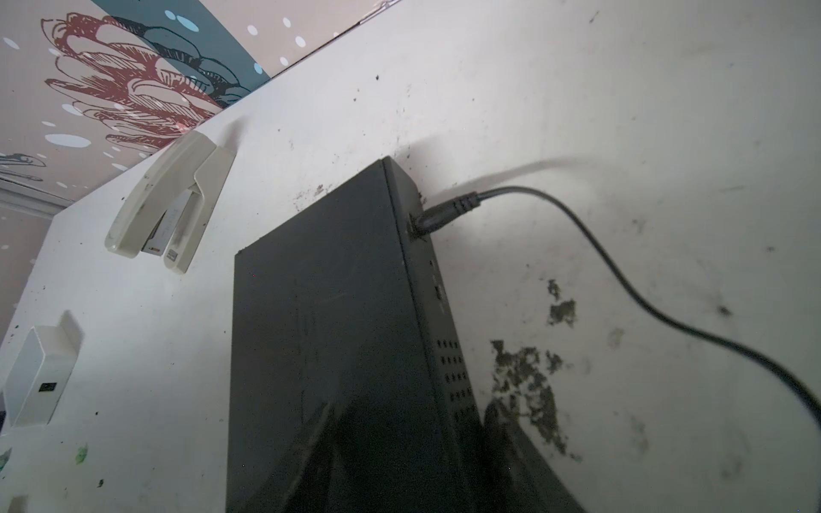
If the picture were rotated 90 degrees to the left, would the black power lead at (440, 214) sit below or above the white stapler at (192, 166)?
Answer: Above.
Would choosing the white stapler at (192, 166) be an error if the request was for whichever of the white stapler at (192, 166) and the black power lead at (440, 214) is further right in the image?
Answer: Yes.
